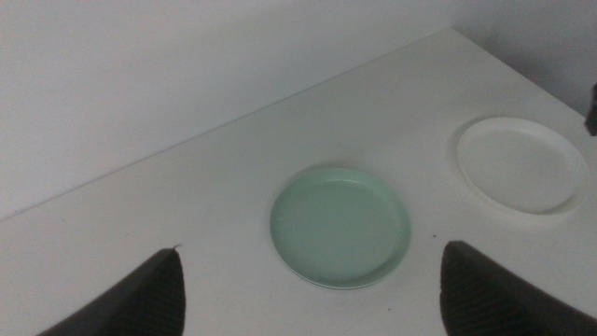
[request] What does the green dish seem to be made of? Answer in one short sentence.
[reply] It looks like smooth plastic or glazed ceramic, but it's hard to tell which.
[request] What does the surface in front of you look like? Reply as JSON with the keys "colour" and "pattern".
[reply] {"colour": "light grey or off-white", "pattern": "plain"}
[request] Which object has the greater depth, the surface at (139, 292) or the surface at (346, 236)?
[reply] the surface at (346, 236)
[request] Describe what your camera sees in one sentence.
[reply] A pale green round dish and a white round dish sit on a plain, light-coloured surface, with dark gripper fingers at the bottom of the view.
[request] I'm trying to figure out if the surface at (469, 65) or the surface at (55, 259) is closer to the camera. Which?
[reply] the surface at (55, 259)
[request] How far is the surface at (581, 75) to the pale mint green bowl near (340, 227)?
[reply] 24.5 inches
[request] Does the point near (516, 163) appear deeper in the image than the surface at (581, 75)?
[reply] no
